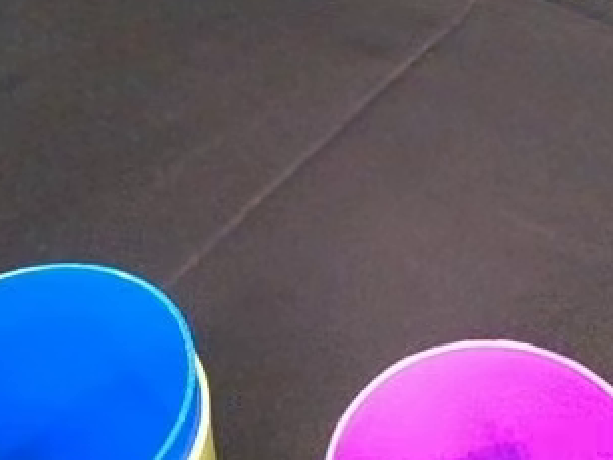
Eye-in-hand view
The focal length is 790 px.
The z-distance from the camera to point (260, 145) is 34.9 cm.
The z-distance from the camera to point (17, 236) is 32.2 cm.
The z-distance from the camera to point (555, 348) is 25.9 cm.
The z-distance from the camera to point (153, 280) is 29.9 cm.
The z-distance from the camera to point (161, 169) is 34.3 cm.
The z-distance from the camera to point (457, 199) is 31.5 cm.
